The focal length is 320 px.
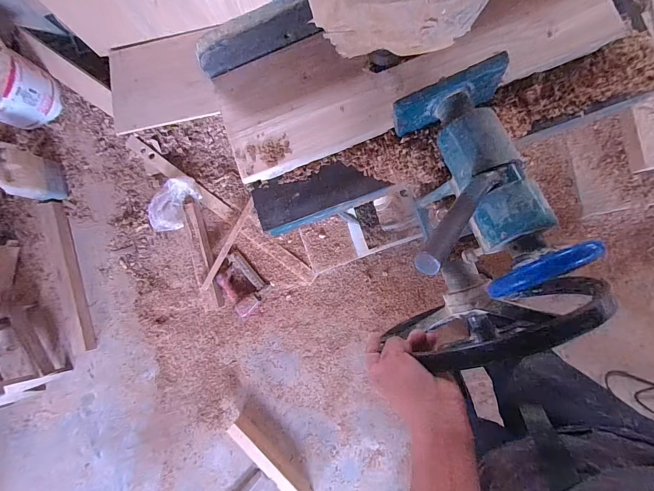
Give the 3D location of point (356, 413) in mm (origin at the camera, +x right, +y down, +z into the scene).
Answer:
(116, 655, 1258)

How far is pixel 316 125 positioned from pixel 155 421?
1545mm

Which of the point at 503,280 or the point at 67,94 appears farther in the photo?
the point at 67,94

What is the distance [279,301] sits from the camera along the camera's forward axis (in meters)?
1.312

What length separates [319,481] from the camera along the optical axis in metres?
1.265

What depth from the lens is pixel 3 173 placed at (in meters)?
1.239

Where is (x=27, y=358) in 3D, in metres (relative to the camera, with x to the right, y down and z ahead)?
(-1.372, 0.514, 1.474)

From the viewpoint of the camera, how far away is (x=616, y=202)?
3.729ft

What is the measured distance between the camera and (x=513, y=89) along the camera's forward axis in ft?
1.299

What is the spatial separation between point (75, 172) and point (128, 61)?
54.4 cm

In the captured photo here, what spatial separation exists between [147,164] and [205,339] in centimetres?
81.2

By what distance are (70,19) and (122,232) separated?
0.860 meters

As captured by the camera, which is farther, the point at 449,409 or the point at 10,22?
the point at 10,22

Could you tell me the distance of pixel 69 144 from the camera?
1485 mm

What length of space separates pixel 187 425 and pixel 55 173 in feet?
4.020

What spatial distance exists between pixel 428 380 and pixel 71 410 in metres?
1.739

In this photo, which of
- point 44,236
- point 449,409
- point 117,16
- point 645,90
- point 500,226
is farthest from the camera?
point 44,236

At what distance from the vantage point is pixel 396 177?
1.342 feet

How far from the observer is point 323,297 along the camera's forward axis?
1283 mm

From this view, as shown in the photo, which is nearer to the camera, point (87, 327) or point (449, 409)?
point (449, 409)

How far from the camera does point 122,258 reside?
55.83 inches

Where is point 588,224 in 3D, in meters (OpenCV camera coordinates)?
(0.946, -0.075, 1.170)

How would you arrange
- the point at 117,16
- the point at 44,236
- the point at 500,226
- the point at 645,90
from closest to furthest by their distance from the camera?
the point at 500,226 < the point at 645,90 < the point at 117,16 < the point at 44,236
